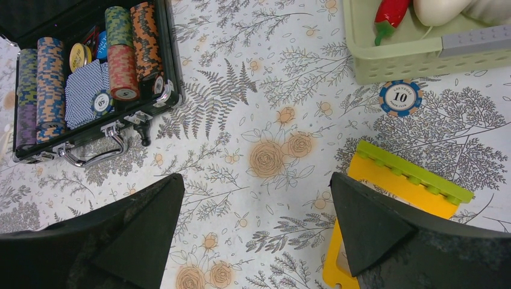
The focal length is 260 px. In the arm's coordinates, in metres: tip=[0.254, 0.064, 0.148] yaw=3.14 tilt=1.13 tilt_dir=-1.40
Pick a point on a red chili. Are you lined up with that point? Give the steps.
Red chili: at (391, 22)
Where the gripper would land if lowered straight down: (303, 192)
Offset right in the image ≈ 0.100 m
Offset up in the image ≈ 0.160 m
Image right, in the arm's axes = (cos(yaw), sin(yaw)) = (cos(3.14), sin(3.14)) = (-1.000, 0.002)
Image up, in the arm's axes = (-sin(yaw), cos(yaw)) = (-0.002, -1.000)
Move = offset right * image right + offset up * image up = 0.100 * (-1.000, 0.002) + 0.160 * (-0.002, -1.000) = (-0.100, -0.160) m
New position = tip + move = (0.254, 0.064) + (-0.100, -0.160) = (0.154, -0.096) m
Distance to move = sqrt((-0.100)^2 + (-0.160)^2) = 0.189 m
Lined up (within 0.02 m)? 0.189 >= 0.02, so no
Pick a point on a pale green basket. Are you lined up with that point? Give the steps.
Pale green basket: at (399, 54)
Where the gripper would land if lowered straight down: (303, 192)
Offset right in the image ≈ 0.094 m
Offset up in the image ≈ 0.099 m
Image right, in the arm's axes = (cos(yaw), sin(yaw)) = (cos(3.14), sin(3.14)) = (-1.000, 0.002)
Image up, in the arm's axes = (-sin(yaw), cos(yaw)) = (-0.002, -1.000)
Move = offset right * image right + offset up * image up = 0.094 * (-1.000, 0.002) + 0.099 * (-0.002, -1.000) = (-0.094, -0.099) m
New position = tip + move = (0.254, 0.064) + (-0.094, -0.099) = (0.160, -0.035) m
Distance to move = sqrt((-0.094)^2 + (-0.099)^2) = 0.137 m
Lined up (within 0.02 m)? 0.137 >= 0.02, so no
